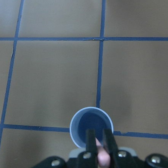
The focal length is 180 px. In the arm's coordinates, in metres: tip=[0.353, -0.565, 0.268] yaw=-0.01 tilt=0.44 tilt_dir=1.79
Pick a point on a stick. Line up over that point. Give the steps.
Stick: pixel (103, 159)
Going straight down, the gripper lands at: (104, 136)
Gap right in the picture ~ 0.005 m
Gap up in the picture ~ -0.013 m
Picture right, in the arm's axes = (cos(yaw), sin(yaw)) = (cos(-0.01), sin(-0.01)) = (1.000, -0.010)
Picture up, in the arm's axes = (-sin(yaw), cos(yaw)) = (0.010, 1.000)
Move = gap right * picture right + gap up * picture up = 0.005 * (1.000, -0.010) + (-0.013) * (0.010, 1.000) = (0.005, -0.013) m
Target = tip + move = (0.353, -0.565) + (0.005, -0.013) = (0.358, -0.578) m
Length of the move = sqrt(0.005**2 + (-0.013)**2) = 0.014 m
Already lined up (within 0.02 m)? 0.014 < 0.02, so yes
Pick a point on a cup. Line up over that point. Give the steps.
Cup: pixel (82, 126)
Going straight down, the gripper lands at: (104, 136)
Gap right in the picture ~ -0.047 m
Gap up in the picture ~ 0.022 m
Picture right, in the arm's axes = (cos(yaw), sin(yaw)) = (cos(-0.01), sin(-0.01)) = (1.000, -0.010)
Picture up, in the arm's axes = (-sin(yaw), cos(yaw)) = (0.010, 1.000)
Move = gap right * picture right + gap up * picture up = -0.047 * (1.000, -0.010) + 0.022 * (0.010, 1.000) = (-0.047, 0.022) m
Target = tip + move = (0.353, -0.565) + (-0.047, 0.022) = (0.306, -0.543) m
Length of the move = sqrt((-0.047)**2 + 0.022**2) = 0.052 m
Already lined up (within 0.02 m)? 0.052 >= 0.02, so no
